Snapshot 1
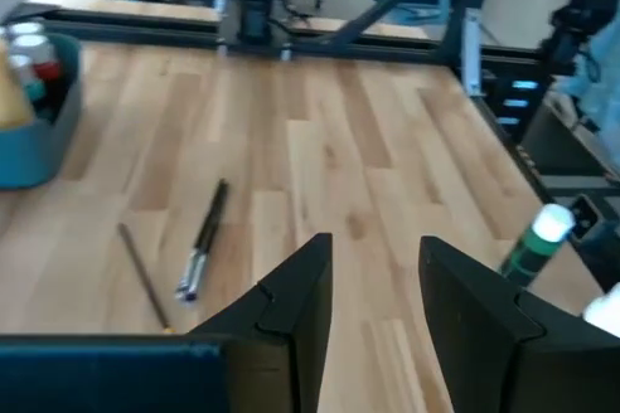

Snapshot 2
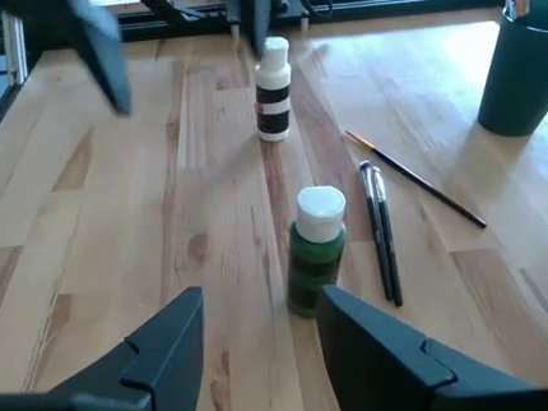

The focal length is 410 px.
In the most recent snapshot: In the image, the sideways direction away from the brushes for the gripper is left.
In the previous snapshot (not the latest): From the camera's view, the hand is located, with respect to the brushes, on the right.
